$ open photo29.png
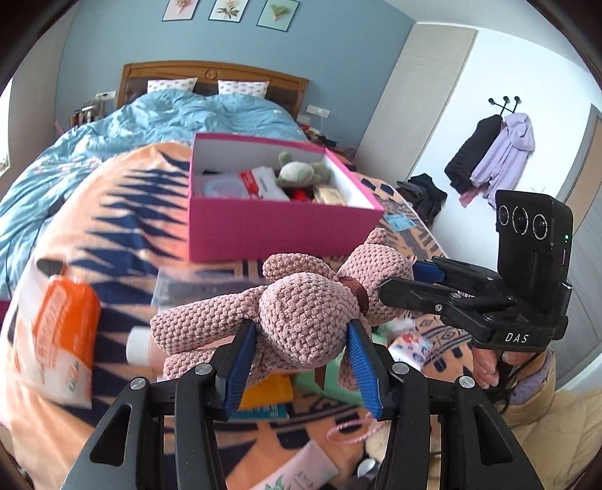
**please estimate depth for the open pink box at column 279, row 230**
30.8 centimeters

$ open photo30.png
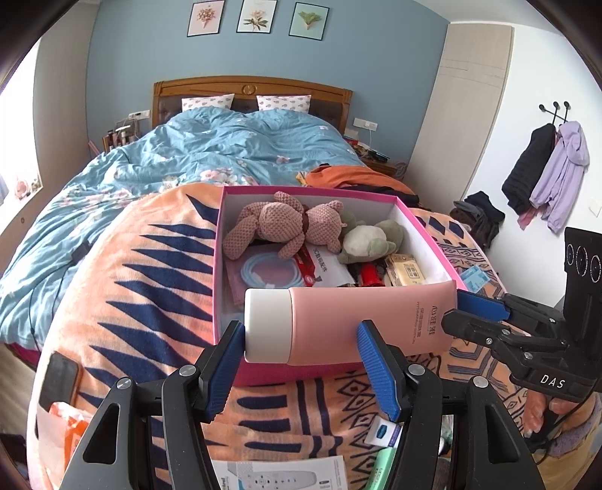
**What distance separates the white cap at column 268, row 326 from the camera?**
10.8 centimeters

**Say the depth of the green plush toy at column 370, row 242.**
30.3 centimeters

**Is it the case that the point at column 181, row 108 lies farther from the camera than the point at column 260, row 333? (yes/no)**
yes

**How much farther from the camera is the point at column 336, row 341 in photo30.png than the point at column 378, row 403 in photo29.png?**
5.1 centimeters

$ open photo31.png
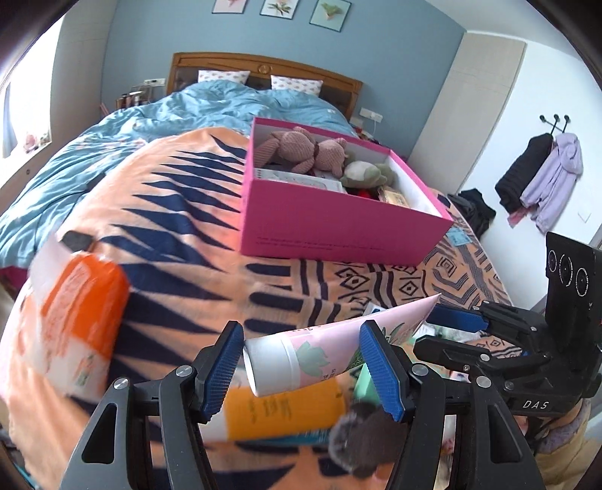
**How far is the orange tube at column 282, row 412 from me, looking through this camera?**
14.5 centimeters

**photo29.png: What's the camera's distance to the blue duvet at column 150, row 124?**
96.4 centimeters

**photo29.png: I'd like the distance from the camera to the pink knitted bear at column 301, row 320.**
10.4 centimeters

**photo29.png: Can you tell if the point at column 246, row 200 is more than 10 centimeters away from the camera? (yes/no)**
yes

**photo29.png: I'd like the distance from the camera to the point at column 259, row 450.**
16.9 centimeters

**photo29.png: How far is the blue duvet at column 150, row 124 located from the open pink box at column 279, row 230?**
134.0 centimeters

